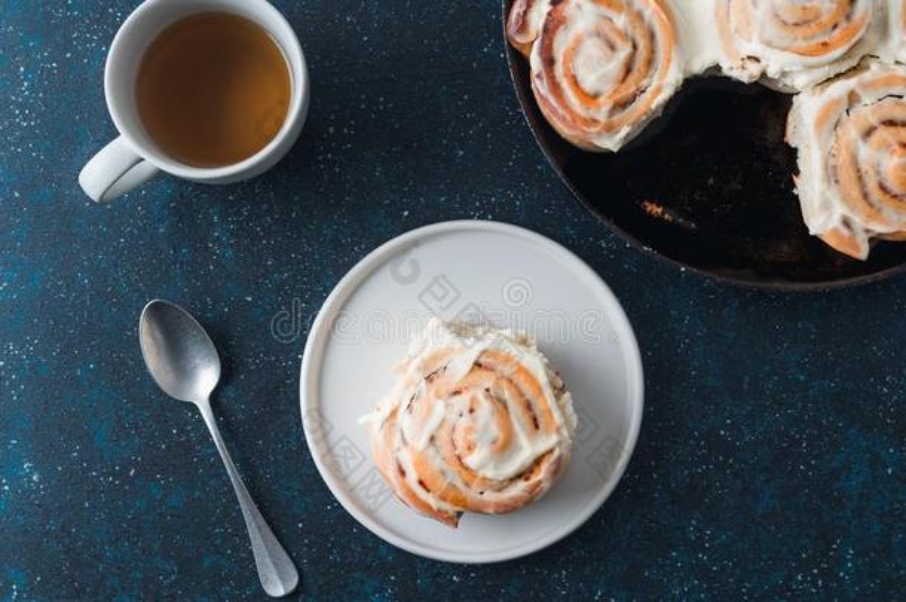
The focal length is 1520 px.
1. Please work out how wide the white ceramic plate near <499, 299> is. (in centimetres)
15.1 cm
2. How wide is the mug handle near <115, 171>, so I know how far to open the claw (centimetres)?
2.9 cm
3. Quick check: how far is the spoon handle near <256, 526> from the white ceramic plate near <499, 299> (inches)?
5.9 in
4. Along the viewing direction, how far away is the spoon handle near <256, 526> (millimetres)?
685 mm
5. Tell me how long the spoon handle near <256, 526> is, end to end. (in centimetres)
9.4 cm
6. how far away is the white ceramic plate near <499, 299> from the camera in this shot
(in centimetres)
67.4 cm
